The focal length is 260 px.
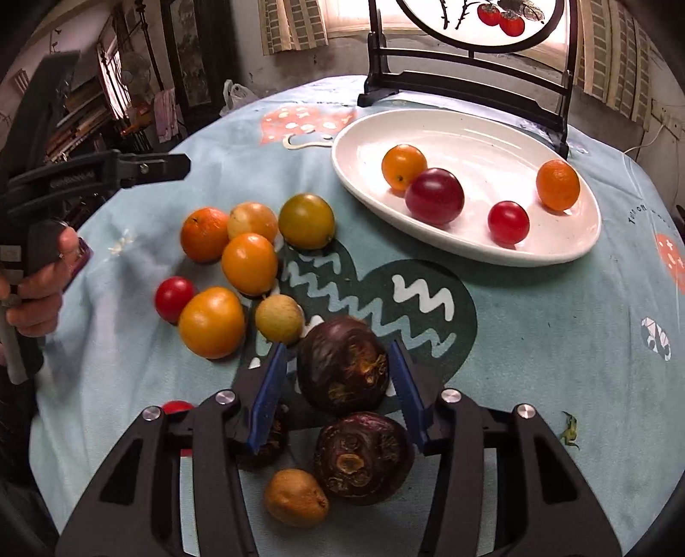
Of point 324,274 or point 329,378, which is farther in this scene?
point 324,274

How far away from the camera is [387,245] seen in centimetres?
17.5

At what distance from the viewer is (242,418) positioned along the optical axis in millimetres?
70

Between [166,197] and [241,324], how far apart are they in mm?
244

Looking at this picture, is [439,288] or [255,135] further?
[255,135]

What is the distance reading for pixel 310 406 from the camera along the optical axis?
0.393ft

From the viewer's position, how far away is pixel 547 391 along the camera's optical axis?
0.100 meters

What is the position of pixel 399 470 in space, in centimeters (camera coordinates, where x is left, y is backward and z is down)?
(-2.3, -8.1, 7.4)

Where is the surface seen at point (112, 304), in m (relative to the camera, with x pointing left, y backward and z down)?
(0.205, -0.173, 0.023)

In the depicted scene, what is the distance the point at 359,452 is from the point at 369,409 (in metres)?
0.026

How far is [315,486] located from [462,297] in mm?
127

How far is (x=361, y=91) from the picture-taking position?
17.69 inches

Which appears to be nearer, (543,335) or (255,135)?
(543,335)

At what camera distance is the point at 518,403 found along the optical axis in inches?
3.99

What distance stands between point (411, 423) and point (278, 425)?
0.062 meters

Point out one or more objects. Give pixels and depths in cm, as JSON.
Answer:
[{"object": "greenish fruit", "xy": [306, 221], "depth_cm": 16.5}, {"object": "dark brown fruit", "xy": [343, 366], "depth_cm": 10.3}, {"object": "dark red plum", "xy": [435, 196], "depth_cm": 15.2}, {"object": "white plate", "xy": [484, 142], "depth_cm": 25.3}, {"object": "red tomato", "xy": [508, 222], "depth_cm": 14.1}]

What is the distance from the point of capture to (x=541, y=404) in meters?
0.097

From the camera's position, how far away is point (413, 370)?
9.2 centimetres
